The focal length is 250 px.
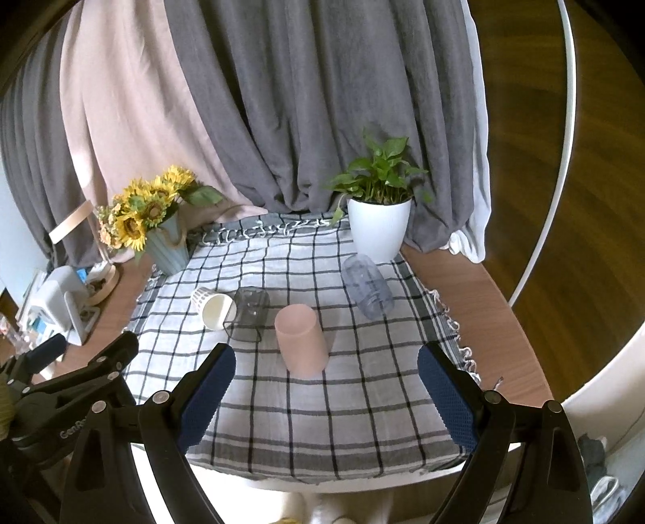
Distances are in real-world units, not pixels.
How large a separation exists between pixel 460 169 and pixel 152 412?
575 millimetres

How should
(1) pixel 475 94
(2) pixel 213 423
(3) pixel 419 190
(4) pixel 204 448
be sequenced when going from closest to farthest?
(4) pixel 204 448, (2) pixel 213 423, (1) pixel 475 94, (3) pixel 419 190

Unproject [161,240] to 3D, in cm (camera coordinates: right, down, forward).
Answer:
(-40.2, -8.2, 50.9)

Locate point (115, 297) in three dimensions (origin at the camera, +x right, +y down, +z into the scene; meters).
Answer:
(-0.630, 0.071, 0.543)

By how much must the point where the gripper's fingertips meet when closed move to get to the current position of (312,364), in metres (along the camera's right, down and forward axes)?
(-0.018, 0.097, 0.216)

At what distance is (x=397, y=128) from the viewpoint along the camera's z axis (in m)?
0.452

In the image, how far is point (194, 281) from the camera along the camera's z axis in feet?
1.846

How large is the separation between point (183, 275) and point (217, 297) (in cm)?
24.7

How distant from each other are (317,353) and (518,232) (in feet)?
1.461

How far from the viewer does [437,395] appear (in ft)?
0.283

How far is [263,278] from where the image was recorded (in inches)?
21.64

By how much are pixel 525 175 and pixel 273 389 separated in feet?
1.910

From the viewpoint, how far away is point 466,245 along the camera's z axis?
54.9cm

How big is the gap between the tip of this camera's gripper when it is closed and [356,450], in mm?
246

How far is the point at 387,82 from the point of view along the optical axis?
38.3 cm

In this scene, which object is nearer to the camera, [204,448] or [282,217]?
[204,448]

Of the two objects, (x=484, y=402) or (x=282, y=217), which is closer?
(x=484, y=402)

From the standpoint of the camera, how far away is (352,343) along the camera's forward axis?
1.324 ft

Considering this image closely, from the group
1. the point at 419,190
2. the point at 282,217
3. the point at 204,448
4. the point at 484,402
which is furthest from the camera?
the point at 282,217

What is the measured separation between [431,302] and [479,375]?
0.564 ft

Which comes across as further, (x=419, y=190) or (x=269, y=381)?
(x=419, y=190)

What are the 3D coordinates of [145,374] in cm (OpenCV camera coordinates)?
(-35.1, 19.7, 35.9)

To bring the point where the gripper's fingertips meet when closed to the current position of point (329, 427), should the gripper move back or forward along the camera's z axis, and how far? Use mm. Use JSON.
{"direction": "forward", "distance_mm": 167}

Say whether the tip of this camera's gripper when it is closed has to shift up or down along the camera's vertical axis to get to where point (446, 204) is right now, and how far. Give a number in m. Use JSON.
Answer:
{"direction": "up", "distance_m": 0.188}

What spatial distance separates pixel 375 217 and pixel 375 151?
0.138 m

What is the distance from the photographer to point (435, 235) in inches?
21.43

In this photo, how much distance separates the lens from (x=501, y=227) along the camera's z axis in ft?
1.421
